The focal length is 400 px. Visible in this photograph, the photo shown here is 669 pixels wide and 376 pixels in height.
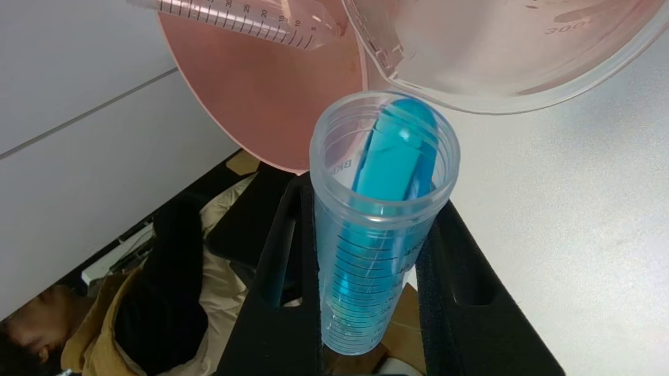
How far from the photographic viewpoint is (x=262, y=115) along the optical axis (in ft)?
0.87

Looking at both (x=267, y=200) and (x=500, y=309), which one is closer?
(x=500, y=309)

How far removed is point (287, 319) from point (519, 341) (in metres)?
0.04

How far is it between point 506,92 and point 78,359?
104.0cm

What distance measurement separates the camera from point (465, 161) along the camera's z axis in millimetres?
257

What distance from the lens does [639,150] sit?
0.618 ft

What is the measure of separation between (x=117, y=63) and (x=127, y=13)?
49mm

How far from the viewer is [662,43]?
16.1cm

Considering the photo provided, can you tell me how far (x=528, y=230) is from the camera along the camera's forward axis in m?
0.26

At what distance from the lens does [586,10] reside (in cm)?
17.0

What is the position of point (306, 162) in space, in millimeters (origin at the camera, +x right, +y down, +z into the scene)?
(-16, -15, 236)

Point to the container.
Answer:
[524, 60]

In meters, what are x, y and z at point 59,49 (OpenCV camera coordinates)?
(-0.199, -0.100, 0.283)

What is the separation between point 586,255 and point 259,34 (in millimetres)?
233

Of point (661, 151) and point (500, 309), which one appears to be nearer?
point (500, 309)

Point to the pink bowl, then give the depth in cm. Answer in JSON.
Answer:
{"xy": [260, 103], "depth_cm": 26.8}

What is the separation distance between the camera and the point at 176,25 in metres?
0.24

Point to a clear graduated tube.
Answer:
(231,7)

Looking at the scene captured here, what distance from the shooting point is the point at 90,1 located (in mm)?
275

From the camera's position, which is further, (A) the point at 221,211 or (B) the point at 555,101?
(A) the point at 221,211
